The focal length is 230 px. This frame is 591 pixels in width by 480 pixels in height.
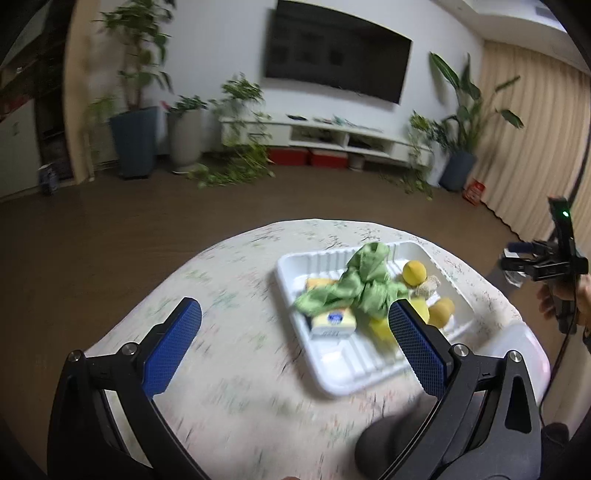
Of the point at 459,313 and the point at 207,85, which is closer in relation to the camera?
the point at 459,313

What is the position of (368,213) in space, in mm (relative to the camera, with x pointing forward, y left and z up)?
(1449, -491, 147)

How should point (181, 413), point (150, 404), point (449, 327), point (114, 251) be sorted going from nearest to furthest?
point (150, 404)
point (181, 413)
point (449, 327)
point (114, 251)

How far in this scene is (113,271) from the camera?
79.0cm

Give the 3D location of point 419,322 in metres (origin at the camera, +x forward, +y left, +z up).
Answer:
(0.084, -0.055, -0.038)

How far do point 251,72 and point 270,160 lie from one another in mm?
791

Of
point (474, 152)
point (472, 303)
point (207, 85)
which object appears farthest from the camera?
point (474, 152)

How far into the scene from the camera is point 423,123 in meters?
1.787

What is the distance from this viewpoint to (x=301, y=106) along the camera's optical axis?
69.67 inches

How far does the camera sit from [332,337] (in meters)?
0.245

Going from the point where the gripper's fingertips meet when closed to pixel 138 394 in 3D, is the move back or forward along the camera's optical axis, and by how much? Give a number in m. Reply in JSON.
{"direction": "back", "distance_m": 0.088}

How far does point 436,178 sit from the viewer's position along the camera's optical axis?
2176mm

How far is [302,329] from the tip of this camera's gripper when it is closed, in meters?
0.112

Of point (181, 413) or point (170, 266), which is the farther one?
point (170, 266)

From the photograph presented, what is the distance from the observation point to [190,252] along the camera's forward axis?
977 mm

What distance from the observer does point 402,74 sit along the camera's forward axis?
5.350 ft

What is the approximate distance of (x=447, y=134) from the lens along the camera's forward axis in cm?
192.6

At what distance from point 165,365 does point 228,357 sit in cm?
16.5

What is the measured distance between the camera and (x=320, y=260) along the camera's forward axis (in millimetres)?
328

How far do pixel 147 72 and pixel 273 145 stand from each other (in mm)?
1216

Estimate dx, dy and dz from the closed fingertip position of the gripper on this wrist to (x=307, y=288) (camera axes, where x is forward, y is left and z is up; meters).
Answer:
(0.144, -0.017, -0.030)

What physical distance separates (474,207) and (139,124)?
10.968ft

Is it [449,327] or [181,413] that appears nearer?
[181,413]

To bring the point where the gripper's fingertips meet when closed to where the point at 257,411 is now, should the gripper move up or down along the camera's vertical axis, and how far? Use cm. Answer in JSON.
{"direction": "down", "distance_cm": 13.3}

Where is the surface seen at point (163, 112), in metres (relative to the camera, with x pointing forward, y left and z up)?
(1.433, 1.060, 1.011)

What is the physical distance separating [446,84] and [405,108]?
760 millimetres

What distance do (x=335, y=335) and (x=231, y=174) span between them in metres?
1.498
